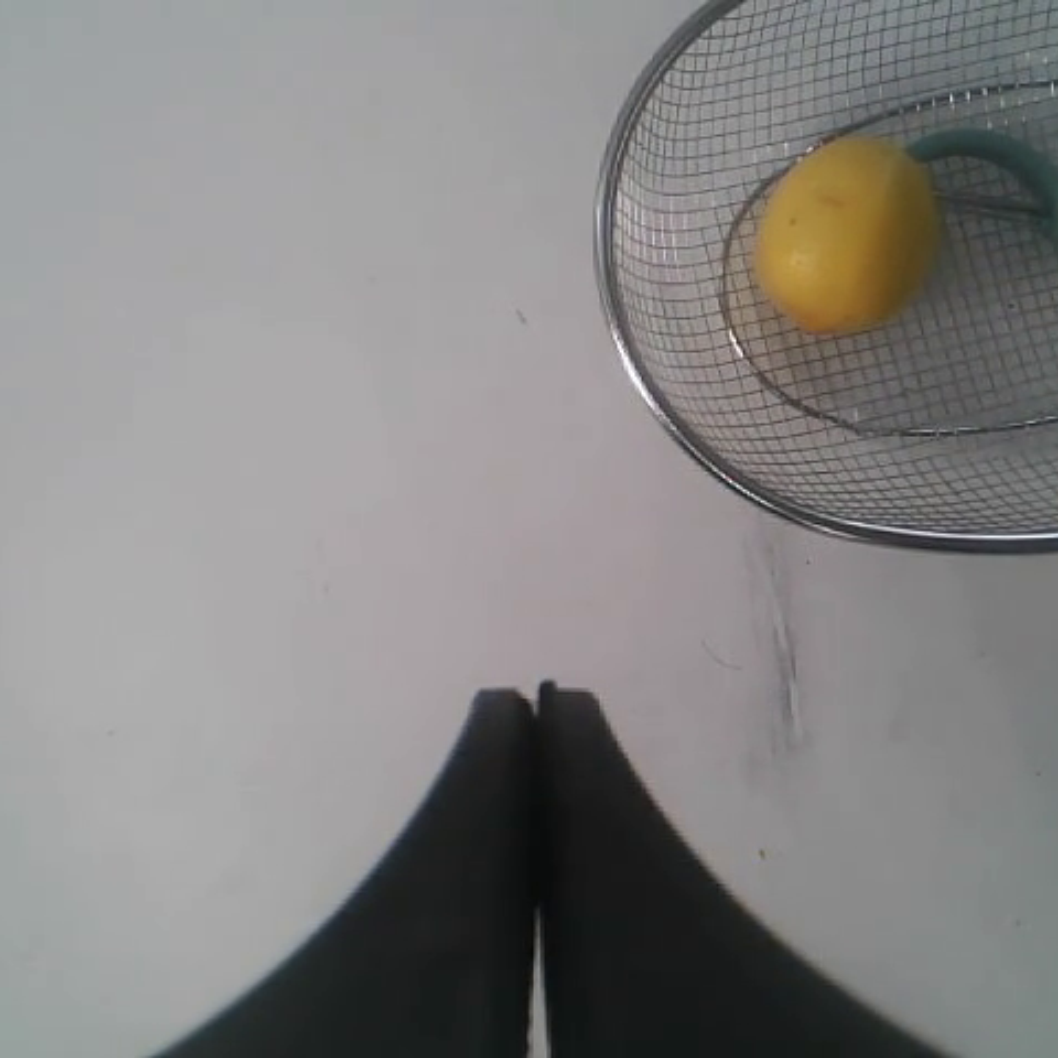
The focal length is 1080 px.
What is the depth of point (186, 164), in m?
0.409
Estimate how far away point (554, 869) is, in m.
0.085
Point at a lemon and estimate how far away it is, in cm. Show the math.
Pixel: (847, 230)
Endpoints: (787, 173), (912, 298)
Apparent span = √((912 − 787)² + (298 − 173)²) = 177 px
True span ≈ 5.7 cm
Depth = focal length × true span / apparent span = 1080 × 5.7 / 177 = 34.8 cm
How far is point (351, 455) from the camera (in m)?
0.397
